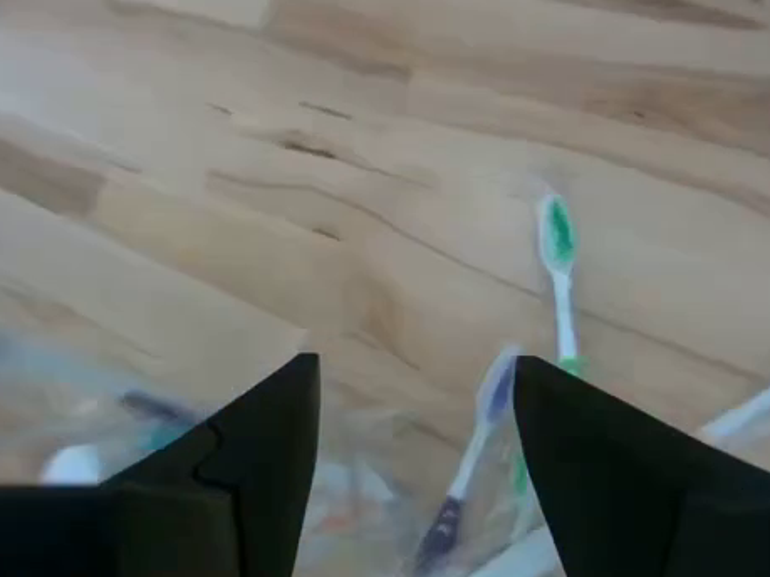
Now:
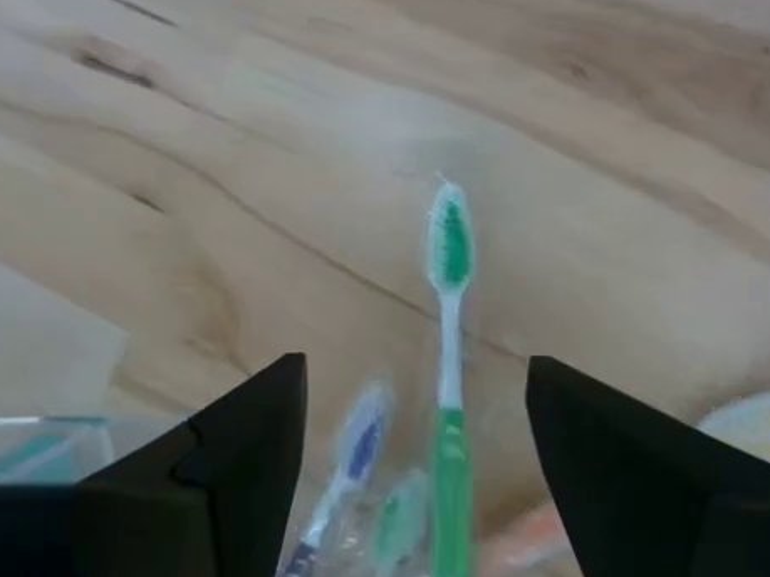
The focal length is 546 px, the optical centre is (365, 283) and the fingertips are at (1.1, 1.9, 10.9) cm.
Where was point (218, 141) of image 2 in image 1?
[380, 188]
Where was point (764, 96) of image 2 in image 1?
out of view
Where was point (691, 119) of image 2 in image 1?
[732, 137]
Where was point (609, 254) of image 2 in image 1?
[685, 237]
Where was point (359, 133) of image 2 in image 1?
[482, 171]
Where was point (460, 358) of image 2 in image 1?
[573, 321]
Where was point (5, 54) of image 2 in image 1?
[235, 148]
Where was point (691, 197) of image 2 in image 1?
[744, 190]
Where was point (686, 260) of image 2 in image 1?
[750, 237]
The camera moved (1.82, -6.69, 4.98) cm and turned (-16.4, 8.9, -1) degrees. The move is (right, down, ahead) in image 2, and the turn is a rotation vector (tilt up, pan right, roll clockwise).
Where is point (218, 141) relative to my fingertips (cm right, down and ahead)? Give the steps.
Match in image 1: (380, 188)
Lens distortion: small
With the camera's turn undone = (380, 188) rotated by (16.4, -8.9, 1) degrees = (295, 11)
Shift in y = 11 - 141 = -130 px
Pixels from centre = 11 - 283 = -272 px
Depth = (focal length × move down - pixels from centre × move ahead) / shift = (546 × (-6.69) - (-272) × 4.98) / (-130) = (-3652.74 - (-1354.56)) / (-130) = -2298.18 / (-130) = 17.7 cm
Right of the camera = (x - centre x) × depth / focal length = (218 - 365) × 17.7 / 546 = -4.8 cm
Down from the camera = (y - centre y) × depth / focal length = (141 - 283) × 17.7 / 546 = -4.6 cm
Offset = (right, down, depth) - fingertips = (-4.8, -4.6, 17.7) - (1.1, 1.9, 10.9) = (-5.9, -6.5, 6.8) cm
Would closing now pinch that exact spot? no
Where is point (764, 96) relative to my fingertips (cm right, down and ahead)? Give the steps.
Match in image 1: out of view, so can't triangulate
Estimated depth ≈ 14.8 cm
Right of the camera ≈ 11.0 cm
Down from the camera ≈ -5.2 cm
Offset = (right, down, depth) - fingertips = (11.0, -5.2, 14.8) - (1.1, 1.9, 10.9) = (9.9, -7.1, 3.9) cm
Would closing now pinch that exact spot? no
